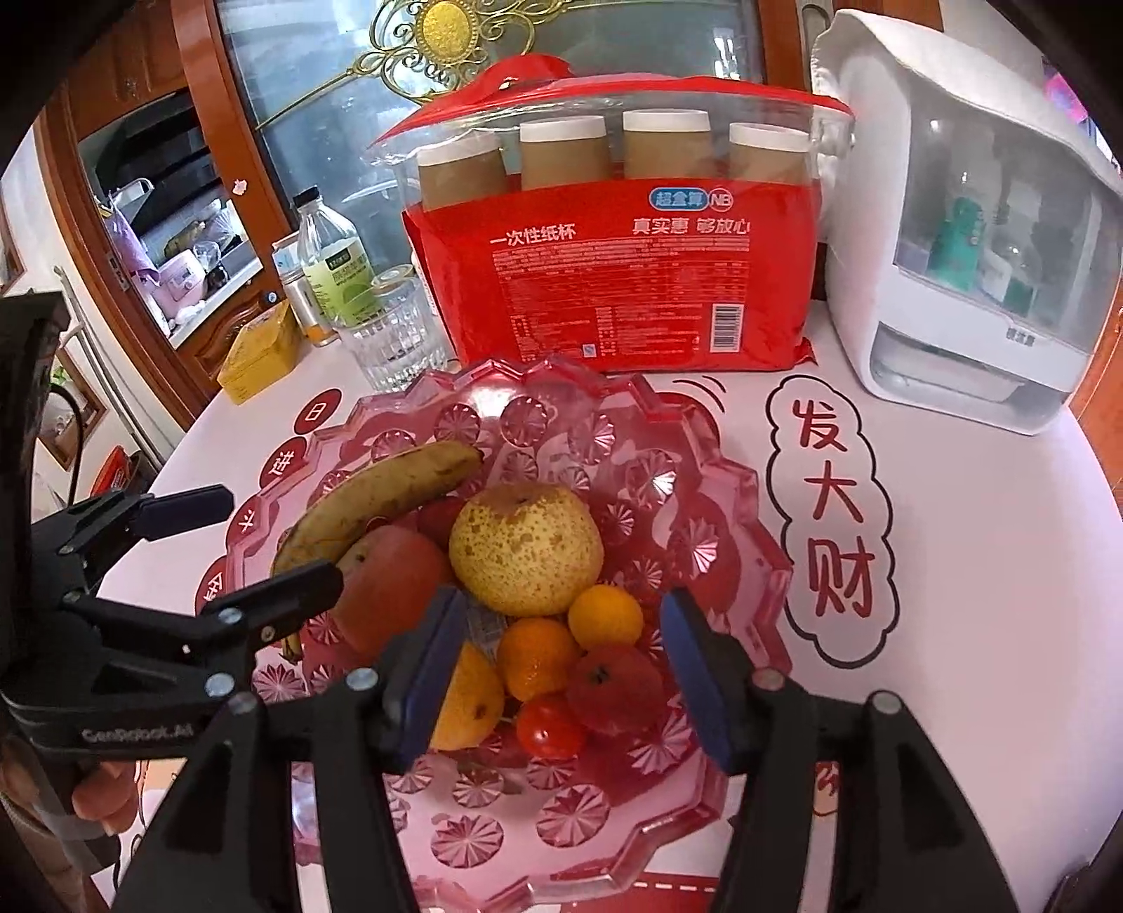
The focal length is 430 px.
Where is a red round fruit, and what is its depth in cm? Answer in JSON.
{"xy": [547, 727], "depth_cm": 14.8}
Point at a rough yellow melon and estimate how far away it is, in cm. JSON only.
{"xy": [524, 543], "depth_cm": 17.4}
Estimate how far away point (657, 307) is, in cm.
27.0
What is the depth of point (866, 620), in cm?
18.1
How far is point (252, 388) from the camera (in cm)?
43.7
